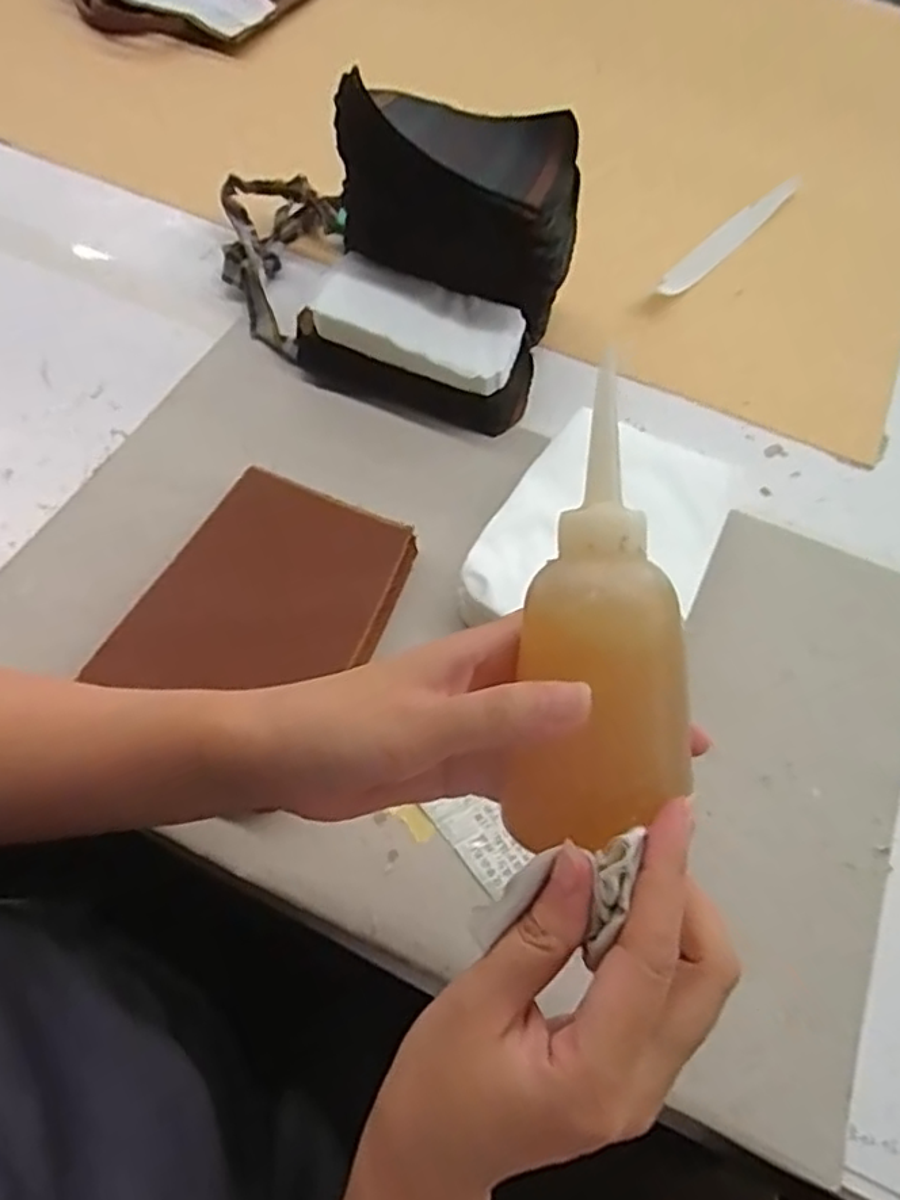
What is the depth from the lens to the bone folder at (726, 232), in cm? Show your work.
Opposite edges: (660, 296), (795, 180)
Real size across the line of sight ≈ 16.5 cm
Apparent size = √((795 − 660)² + (296 − 180)²) = 178 px
Focal length ≈ 770 px
Depth = focal length × real size / apparent size = 770 × 16.5 / 178 = 71.4 cm
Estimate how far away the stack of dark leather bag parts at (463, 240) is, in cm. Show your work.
Opposite edges: (555, 110), (488, 436)
Real size across the line of sight ≈ 24.3 cm
Apparent size = √((555 − 488)² + (436 − 110)²) = 333 px
Depth = focal length × real size / apparent size = 770 × 24.3 / 333 = 56.2 cm
